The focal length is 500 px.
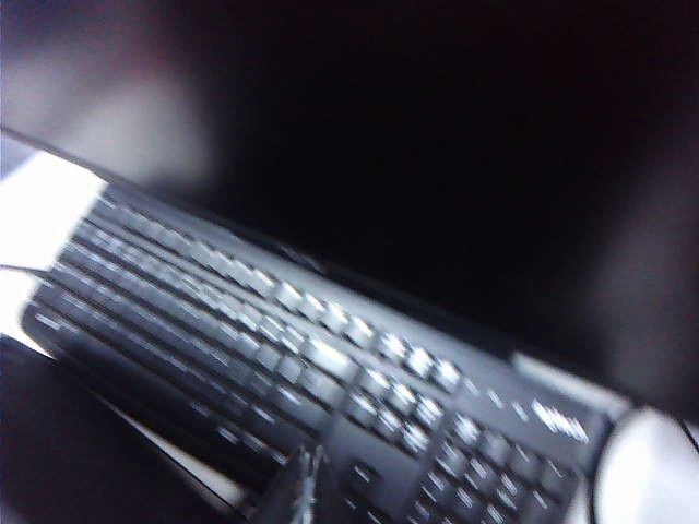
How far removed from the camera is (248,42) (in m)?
0.172

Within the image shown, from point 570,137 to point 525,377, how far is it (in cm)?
21.7

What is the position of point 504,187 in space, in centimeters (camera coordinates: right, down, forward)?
(4.9, -2.4, 16.5)

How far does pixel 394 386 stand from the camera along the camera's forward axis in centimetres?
33.1

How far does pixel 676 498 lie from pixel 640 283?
25.1 centimetres

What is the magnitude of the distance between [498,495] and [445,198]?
0.207 meters

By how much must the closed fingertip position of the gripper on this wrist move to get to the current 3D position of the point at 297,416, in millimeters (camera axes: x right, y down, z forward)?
(-31, 70, 244)

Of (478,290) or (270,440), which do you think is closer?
(478,290)

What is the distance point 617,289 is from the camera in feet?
0.579

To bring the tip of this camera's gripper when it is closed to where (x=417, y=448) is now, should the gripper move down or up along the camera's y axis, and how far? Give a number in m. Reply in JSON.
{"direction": "down", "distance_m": 0.082}

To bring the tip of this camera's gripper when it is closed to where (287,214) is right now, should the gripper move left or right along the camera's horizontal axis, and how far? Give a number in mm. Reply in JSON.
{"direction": "left", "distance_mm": 26}

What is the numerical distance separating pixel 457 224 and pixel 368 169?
0.040 metres

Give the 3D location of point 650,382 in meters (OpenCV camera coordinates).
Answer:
(0.125, 0.052, 0.212)

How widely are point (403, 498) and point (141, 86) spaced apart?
0.274 meters

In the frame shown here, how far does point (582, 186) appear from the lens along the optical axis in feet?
0.486

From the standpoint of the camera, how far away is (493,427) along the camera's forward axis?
12.23 inches

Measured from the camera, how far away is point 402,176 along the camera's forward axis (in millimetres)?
186

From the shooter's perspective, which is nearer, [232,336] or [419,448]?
[419,448]

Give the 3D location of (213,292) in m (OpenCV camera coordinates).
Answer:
(-0.110, 0.024, 0.384)

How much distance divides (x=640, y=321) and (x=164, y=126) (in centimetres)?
22.8

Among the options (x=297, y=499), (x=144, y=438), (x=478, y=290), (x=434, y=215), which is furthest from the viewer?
(x=144, y=438)

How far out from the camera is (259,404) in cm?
34.9

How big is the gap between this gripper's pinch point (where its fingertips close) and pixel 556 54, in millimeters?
108

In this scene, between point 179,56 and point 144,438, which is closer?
point 179,56

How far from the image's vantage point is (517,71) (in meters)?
0.130

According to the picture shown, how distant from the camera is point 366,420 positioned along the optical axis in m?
0.329

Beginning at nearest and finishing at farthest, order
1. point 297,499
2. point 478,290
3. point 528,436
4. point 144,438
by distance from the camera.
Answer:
point 297,499
point 478,290
point 528,436
point 144,438
